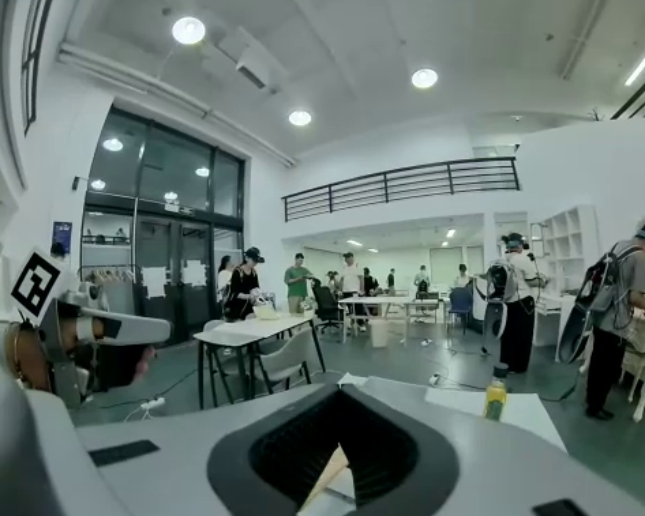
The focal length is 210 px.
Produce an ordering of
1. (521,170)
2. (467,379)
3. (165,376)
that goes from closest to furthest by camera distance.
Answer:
(467,379)
(165,376)
(521,170)

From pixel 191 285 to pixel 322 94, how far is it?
226.10 inches

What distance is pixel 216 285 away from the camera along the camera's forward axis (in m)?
4.723

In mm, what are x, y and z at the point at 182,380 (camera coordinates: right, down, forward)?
(-1866, 1526, 2140)

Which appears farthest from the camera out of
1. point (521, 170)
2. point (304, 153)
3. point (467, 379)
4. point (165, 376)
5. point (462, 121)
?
point (304, 153)

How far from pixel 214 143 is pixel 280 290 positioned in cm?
445.0

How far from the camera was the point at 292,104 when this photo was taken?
16.811 feet

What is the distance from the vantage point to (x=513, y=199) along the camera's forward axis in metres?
3.362

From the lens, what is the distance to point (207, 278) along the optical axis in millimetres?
4559

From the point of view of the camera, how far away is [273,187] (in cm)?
636.3

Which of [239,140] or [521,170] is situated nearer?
[521,170]

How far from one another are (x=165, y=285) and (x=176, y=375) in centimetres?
209.4

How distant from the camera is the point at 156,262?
11.756 feet

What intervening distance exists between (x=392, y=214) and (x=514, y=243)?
3.257m

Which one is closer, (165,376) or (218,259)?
(165,376)

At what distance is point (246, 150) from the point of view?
18.055 ft

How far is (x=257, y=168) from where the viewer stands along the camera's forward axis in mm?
5844

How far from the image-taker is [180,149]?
13.941ft

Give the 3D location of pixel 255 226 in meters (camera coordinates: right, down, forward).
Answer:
(-1.831, -0.874, 5.599)

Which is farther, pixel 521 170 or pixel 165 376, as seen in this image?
pixel 521 170

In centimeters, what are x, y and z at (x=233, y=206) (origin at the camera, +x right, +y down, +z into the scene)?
(-244.1, -145.1, 551.5)

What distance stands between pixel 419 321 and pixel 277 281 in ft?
13.338

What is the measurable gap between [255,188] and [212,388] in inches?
208.34
